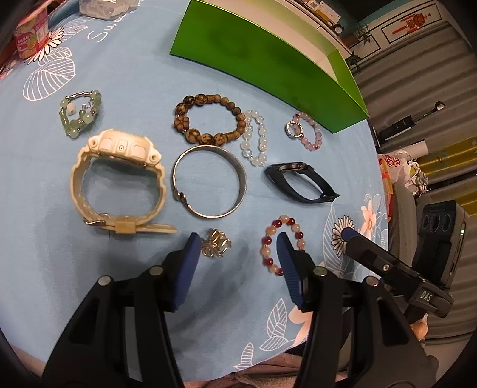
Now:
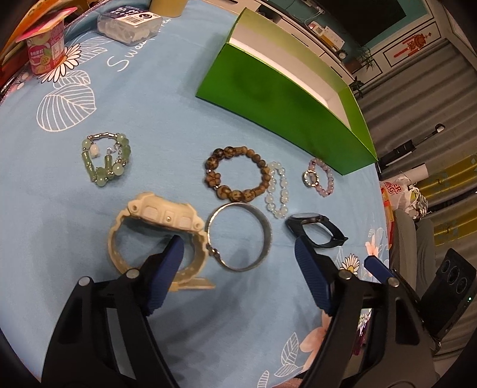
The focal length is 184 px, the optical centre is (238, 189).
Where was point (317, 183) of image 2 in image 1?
[301, 134]
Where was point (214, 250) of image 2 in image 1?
[179, 193]
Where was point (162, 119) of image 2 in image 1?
[135, 75]
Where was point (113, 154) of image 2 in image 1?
[88, 109]
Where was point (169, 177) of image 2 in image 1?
[138, 123]
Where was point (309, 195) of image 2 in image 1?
[292, 147]
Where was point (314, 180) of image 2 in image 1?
[297, 132]
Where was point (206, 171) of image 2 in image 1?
[175, 116]
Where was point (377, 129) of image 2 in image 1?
[375, 103]
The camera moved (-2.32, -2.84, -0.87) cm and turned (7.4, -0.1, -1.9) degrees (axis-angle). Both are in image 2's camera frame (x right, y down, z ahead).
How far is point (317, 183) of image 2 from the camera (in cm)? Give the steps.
Same point in image 1: (301, 134)
Lens distortion: too large to triangulate
Estimated depth: about 22.4 cm
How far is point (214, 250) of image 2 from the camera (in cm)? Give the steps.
Same point in image 1: (179, 193)
Lens distortion: small
With the camera's turn undone = (179, 193) rotated by (-7.4, 0.1, 1.9) degrees = (178, 215)
Disparity in x = 178 - 214 = -36 px
Pixels from centre = 178 - 238 = -60 px
Depth = (focal length * move right - pixels from centre * move ahead) / disparity = (184 * (-2.32) - (-60) * (-0.87)) / (-36) = (-426.88 - 52.2) / (-36) = -479.08 / (-36) = 13.3 cm
